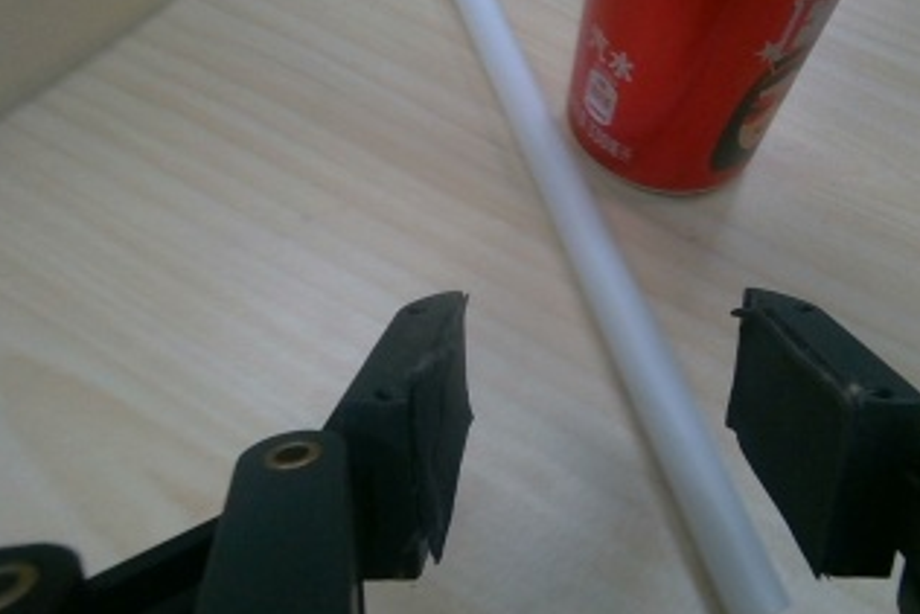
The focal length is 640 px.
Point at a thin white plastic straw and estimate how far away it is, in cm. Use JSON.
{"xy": [752, 595], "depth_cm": 12.8}
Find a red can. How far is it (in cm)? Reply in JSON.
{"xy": [706, 16], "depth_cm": 13.3}
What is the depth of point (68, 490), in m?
0.127
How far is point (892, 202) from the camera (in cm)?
18.6
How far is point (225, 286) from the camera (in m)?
0.152
